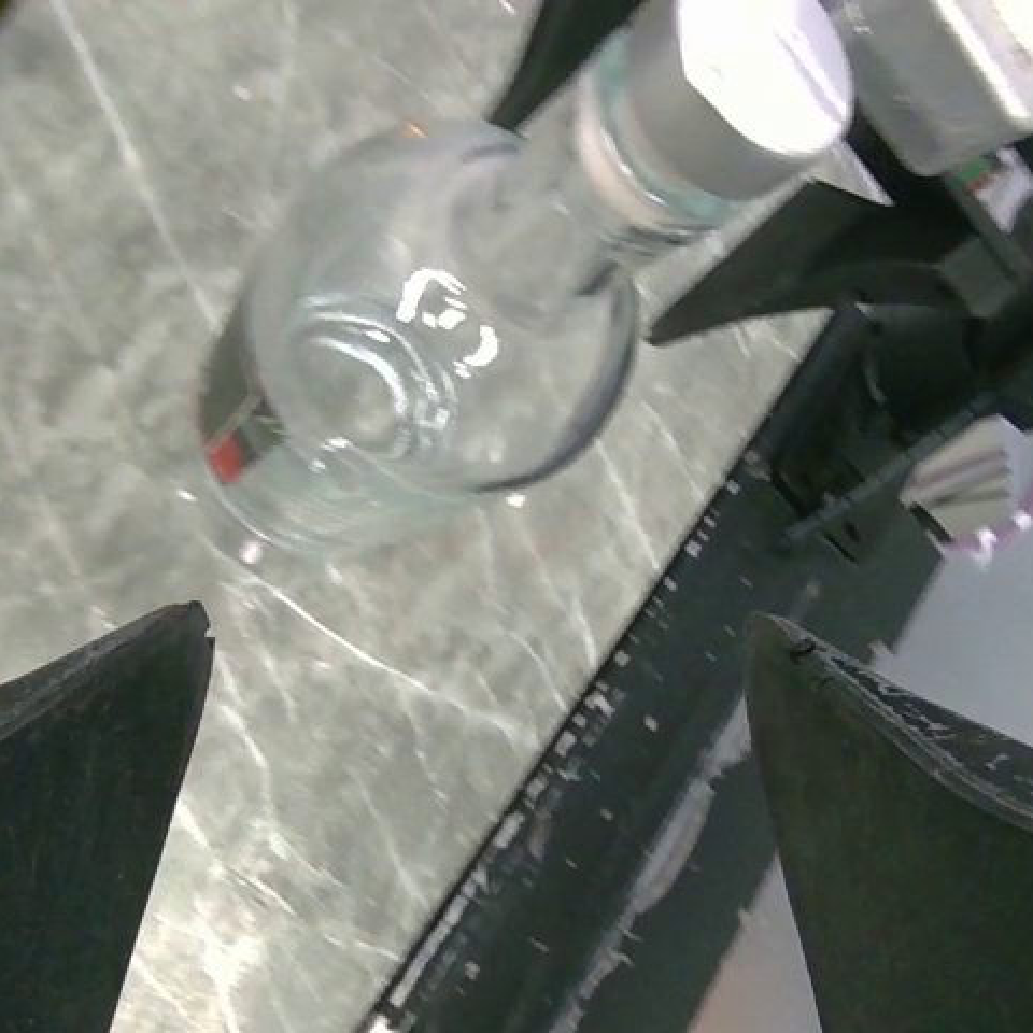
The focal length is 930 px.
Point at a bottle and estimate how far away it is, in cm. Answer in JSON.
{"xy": [422, 356], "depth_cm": 19.5}
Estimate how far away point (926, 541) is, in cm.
47.4
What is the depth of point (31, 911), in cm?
9.6
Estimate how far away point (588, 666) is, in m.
0.38
